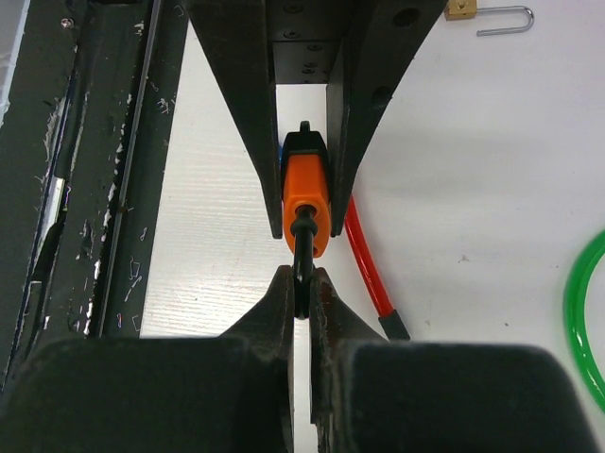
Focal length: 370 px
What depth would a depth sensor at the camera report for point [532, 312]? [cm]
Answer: The camera is separated from point [532, 312] by 29.5 cm.
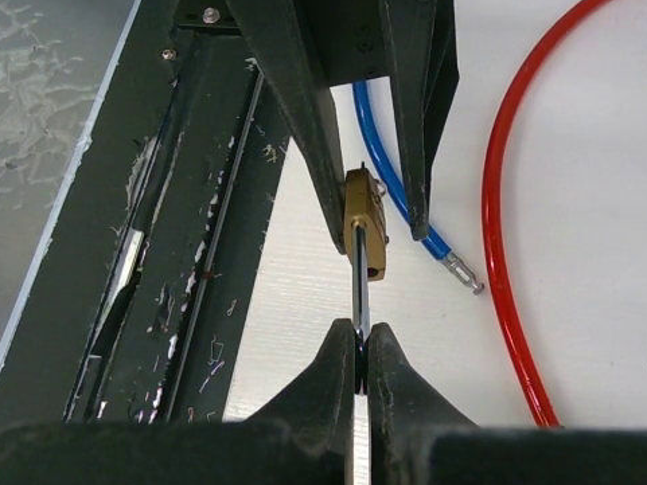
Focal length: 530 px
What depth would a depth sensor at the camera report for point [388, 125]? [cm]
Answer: The camera is separated from point [388, 125] by 40.4 cm.
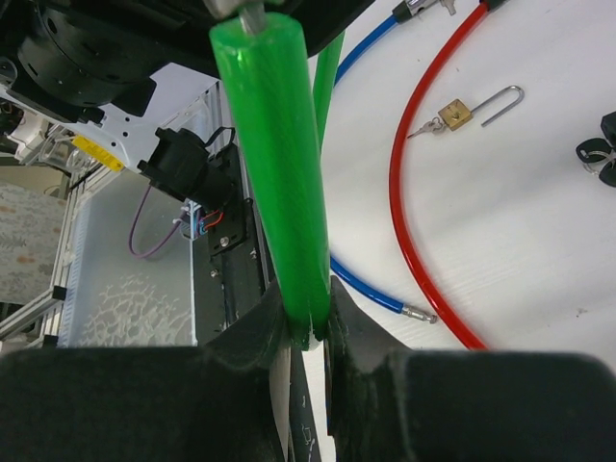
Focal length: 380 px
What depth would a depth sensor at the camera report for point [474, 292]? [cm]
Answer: The camera is separated from point [474, 292] by 34.9 cm.
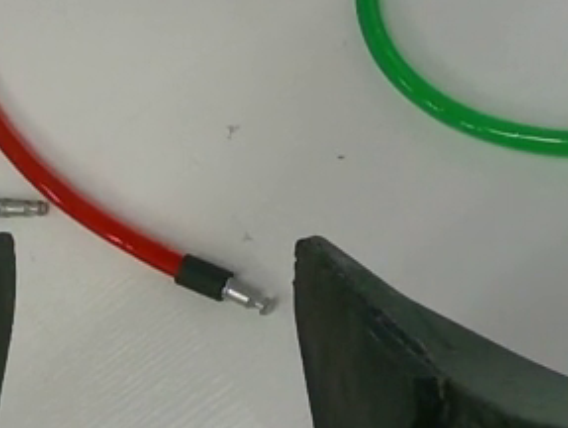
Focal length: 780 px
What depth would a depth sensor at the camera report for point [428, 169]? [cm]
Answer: The camera is separated from point [428, 169] by 38.8 cm.
